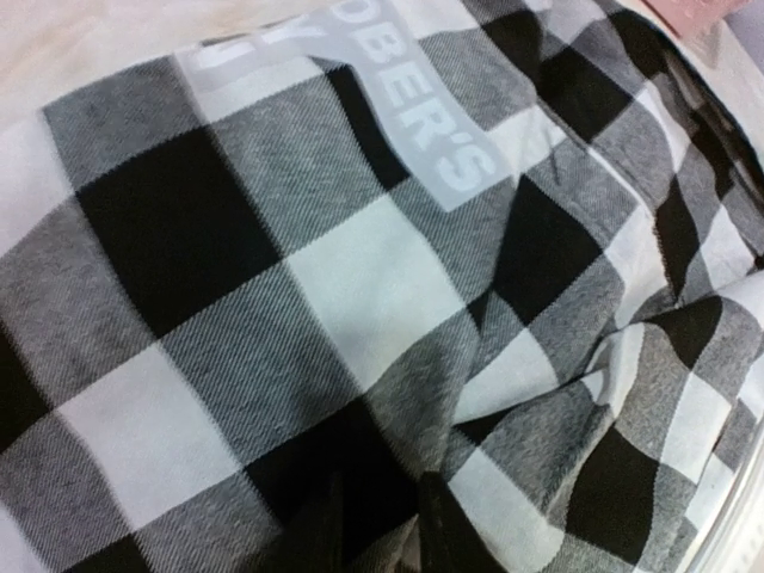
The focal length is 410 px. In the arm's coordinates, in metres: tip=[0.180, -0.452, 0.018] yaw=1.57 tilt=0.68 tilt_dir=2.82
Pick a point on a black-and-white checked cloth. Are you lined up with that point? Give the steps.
Black-and-white checked cloth: at (253, 321)
Where the gripper would land if lowered straight down: (380, 490)
Offset right in the picture ≈ -0.031 m
Offset up in the picture ≈ 0.042 m
Picture right, in the arm's axes = (cos(yaw), sin(yaw)) = (cos(1.57), sin(1.57)) = (0.001, 1.000)
Picture up, in the arm's axes = (-sin(yaw), cos(yaw)) = (-1.000, 0.001)
Move = offset right * picture right + offset up * picture up = -0.031 * (0.001, 1.000) + 0.042 * (-1.000, 0.001) = (-0.042, -0.031) m
Target = tip + move = (0.180, -0.452) + (-0.042, -0.031) = (0.138, -0.483) m
Distance to move = sqrt((-0.042)^2 + (-0.031)^2) = 0.052 m
Lined up (within 0.02 m)? 0.052 >= 0.02, so no
